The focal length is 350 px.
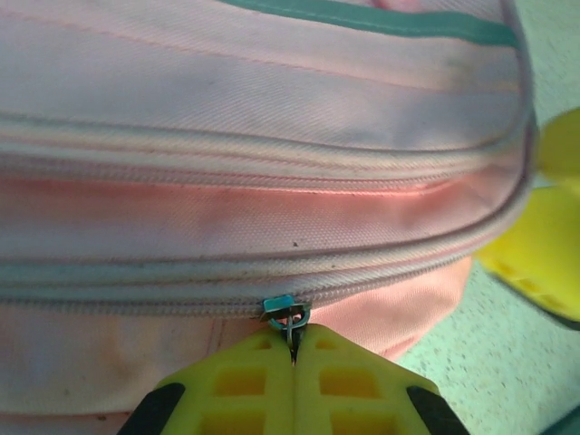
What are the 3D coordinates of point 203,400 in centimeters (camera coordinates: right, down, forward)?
(-1.4, 3.1, 5.9)

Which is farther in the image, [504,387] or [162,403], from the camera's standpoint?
[504,387]

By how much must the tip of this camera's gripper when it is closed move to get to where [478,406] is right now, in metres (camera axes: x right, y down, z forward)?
(0.155, 0.123, 0.197)

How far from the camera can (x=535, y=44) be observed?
396mm

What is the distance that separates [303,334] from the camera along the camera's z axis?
0.083 m

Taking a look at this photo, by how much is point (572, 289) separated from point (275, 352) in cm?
12.2

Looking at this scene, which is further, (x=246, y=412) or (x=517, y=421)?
(x=517, y=421)

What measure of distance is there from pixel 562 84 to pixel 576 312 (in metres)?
0.410

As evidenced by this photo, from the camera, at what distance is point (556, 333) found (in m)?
0.358

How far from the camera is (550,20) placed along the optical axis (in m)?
0.420

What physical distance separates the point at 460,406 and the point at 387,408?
0.925 ft

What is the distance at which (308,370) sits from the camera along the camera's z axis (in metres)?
0.068

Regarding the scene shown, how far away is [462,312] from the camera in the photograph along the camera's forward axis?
29.3cm

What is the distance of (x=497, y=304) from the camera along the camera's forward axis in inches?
12.46

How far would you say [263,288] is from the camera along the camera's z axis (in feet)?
0.458

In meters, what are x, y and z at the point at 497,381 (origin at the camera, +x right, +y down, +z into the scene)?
(0.182, 0.144, 0.305)

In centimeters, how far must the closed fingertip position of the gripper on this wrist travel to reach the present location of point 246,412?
3.7

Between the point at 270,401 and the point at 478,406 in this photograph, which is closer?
the point at 270,401

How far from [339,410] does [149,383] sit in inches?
4.70

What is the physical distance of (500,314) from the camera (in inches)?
12.48

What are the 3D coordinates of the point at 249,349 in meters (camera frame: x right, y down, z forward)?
(-0.009, 0.029, 0.076)

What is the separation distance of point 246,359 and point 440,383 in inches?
10.16

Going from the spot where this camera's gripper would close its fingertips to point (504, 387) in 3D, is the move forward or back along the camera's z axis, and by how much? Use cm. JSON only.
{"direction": "forward", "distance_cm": 21.6}

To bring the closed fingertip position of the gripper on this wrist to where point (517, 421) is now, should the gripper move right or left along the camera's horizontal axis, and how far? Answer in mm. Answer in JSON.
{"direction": "right", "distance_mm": 203}
